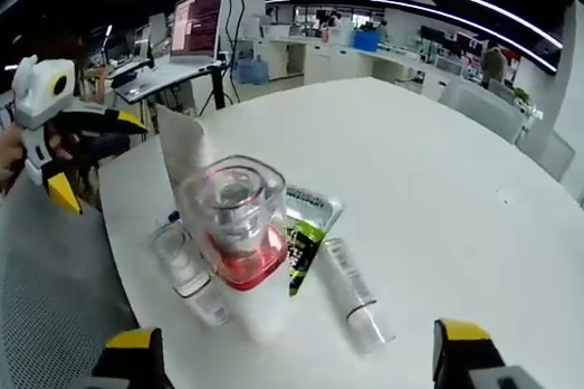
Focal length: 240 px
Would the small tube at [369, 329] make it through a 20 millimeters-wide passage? no
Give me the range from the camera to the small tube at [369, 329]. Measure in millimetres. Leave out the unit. 185
